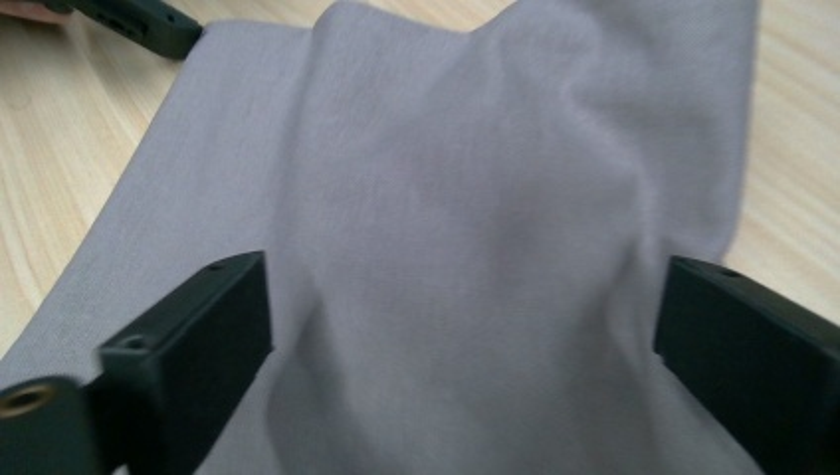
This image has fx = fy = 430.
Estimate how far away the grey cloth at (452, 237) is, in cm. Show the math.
True size ≈ 22.7 cm
Endpoints: (88, 237), (730, 237)
Size in pixels = 730 − 88 = 642 px
Distance from the camera = focal length × true size / size in pixels = 430 × 22.7 / 642 = 15.2 cm
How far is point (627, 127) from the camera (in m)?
0.16
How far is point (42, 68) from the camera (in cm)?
20.5
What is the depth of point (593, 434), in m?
0.12
